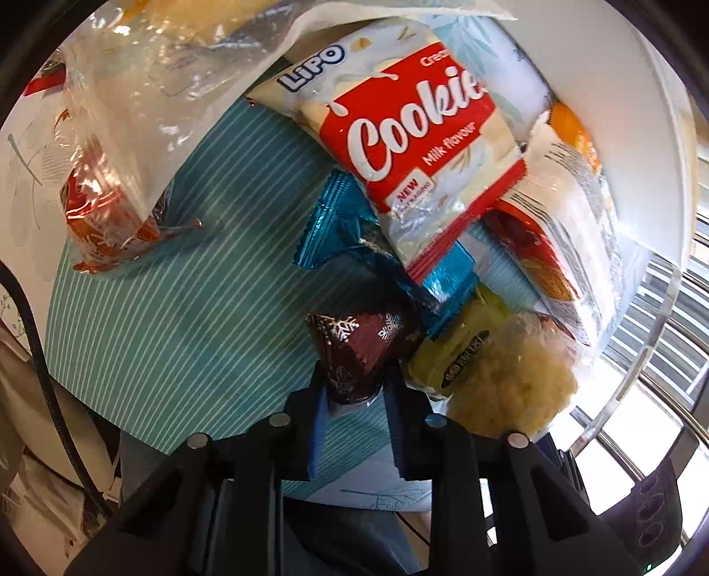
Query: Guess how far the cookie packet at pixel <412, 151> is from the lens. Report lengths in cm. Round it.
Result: About 7 centimeters.
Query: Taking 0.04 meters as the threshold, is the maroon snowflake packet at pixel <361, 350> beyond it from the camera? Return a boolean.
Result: True
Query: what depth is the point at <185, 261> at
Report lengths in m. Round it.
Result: About 0.09 meters.
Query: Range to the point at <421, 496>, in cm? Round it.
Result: 25 centimeters, roughly.
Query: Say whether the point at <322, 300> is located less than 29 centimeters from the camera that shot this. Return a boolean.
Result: True
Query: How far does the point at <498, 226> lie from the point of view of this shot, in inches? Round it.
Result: Depth: 4 inches.
